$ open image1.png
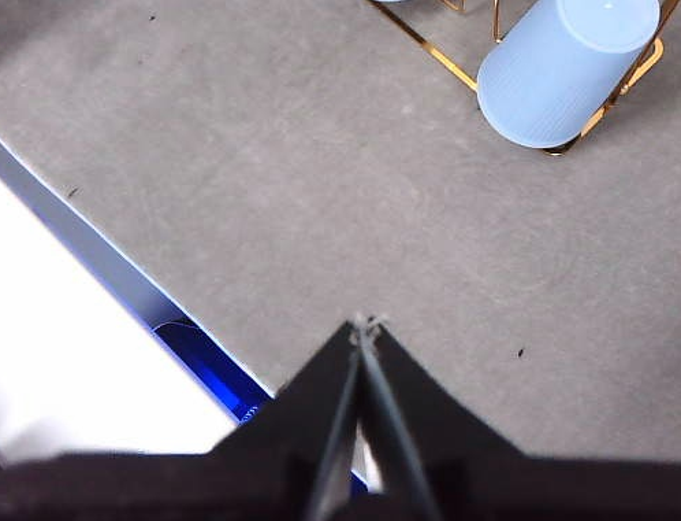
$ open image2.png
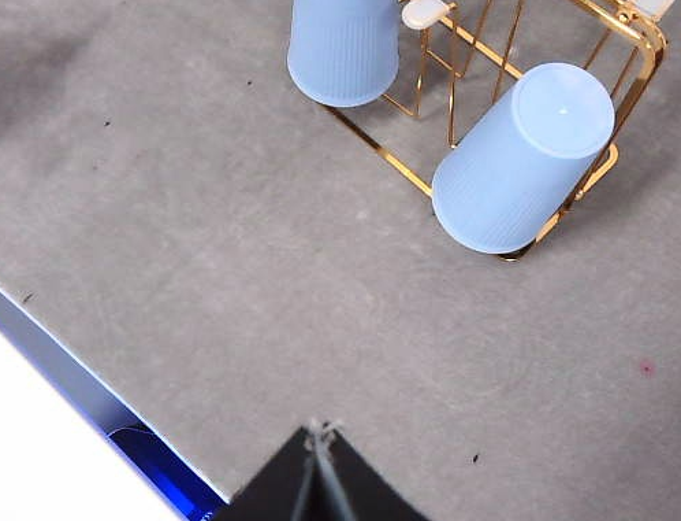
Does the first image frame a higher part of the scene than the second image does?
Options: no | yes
no
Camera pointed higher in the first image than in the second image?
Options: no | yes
no
